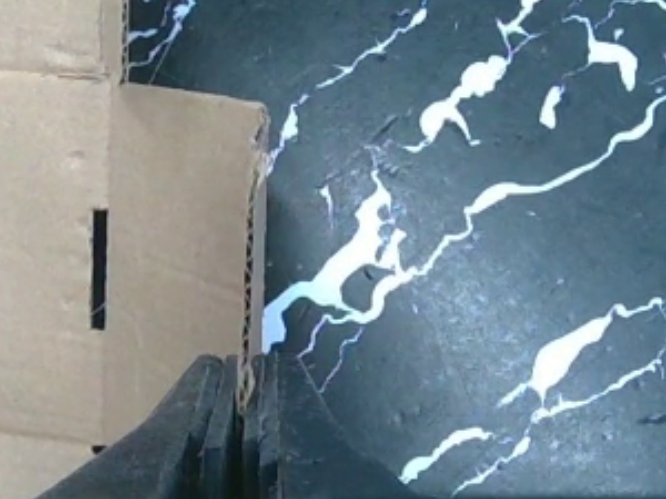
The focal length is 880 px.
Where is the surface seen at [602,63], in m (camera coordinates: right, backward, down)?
(0.070, -0.232, -0.048)

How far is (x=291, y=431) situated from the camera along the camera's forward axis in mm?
103

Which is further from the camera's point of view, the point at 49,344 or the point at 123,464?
the point at 49,344

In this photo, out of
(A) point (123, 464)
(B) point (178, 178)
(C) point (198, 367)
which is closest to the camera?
(A) point (123, 464)

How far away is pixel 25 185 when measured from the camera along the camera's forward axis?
0.742 feet

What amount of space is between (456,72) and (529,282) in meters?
0.058

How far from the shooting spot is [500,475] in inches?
8.81

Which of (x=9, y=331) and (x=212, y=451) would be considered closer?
(x=212, y=451)

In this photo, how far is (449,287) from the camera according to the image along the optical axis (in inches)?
8.99

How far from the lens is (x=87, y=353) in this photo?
0.728 feet

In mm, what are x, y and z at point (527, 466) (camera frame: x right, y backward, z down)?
(49, -224, 56)

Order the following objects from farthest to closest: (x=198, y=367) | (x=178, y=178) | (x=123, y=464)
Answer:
(x=178, y=178) → (x=198, y=367) → (x=123, y=464)

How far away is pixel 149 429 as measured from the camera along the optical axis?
0.340ft

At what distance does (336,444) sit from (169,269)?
0.424 feet

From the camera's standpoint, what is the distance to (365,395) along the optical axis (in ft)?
0.743

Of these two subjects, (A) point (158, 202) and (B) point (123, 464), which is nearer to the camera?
(B) point (123, 464)

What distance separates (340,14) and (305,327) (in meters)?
0.084

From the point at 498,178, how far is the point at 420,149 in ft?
0.071

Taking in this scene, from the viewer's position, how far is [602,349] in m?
0.226

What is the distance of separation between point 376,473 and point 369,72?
158 millimetres

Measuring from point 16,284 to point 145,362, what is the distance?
1.59 inches

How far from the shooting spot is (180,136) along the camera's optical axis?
0.223 m

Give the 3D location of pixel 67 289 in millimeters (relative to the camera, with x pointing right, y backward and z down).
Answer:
(-69, -223, 10)
